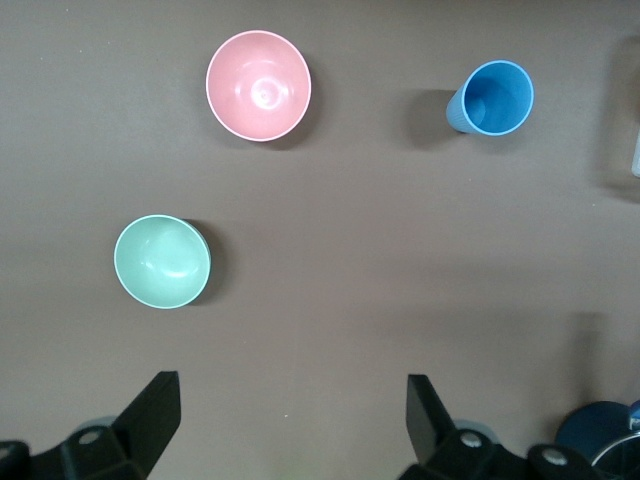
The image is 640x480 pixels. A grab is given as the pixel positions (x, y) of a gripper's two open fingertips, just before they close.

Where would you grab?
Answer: [[445, 123], [471, 103]]

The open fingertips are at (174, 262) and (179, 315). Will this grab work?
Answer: Yes

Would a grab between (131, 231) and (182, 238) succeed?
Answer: No

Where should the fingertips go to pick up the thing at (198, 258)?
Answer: [[143, 211], [170, 257]]

